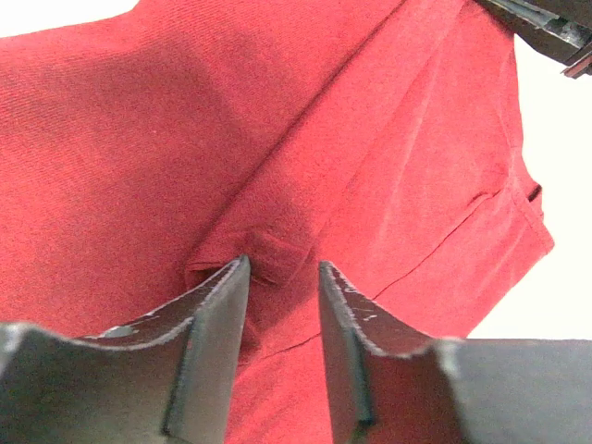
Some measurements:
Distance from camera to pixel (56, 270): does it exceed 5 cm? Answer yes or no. yes
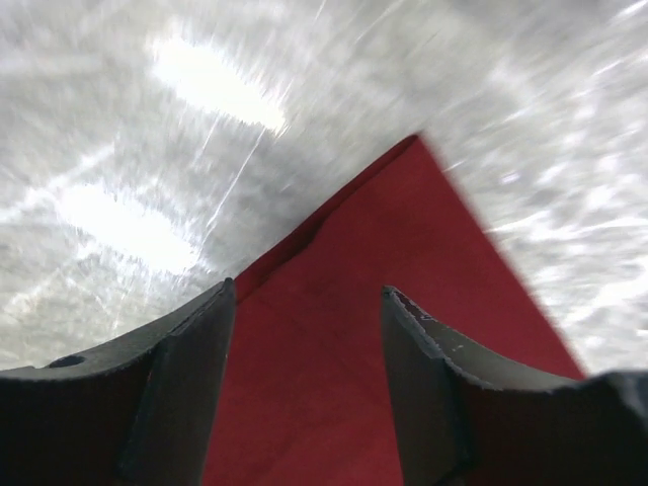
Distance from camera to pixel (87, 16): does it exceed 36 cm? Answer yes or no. no
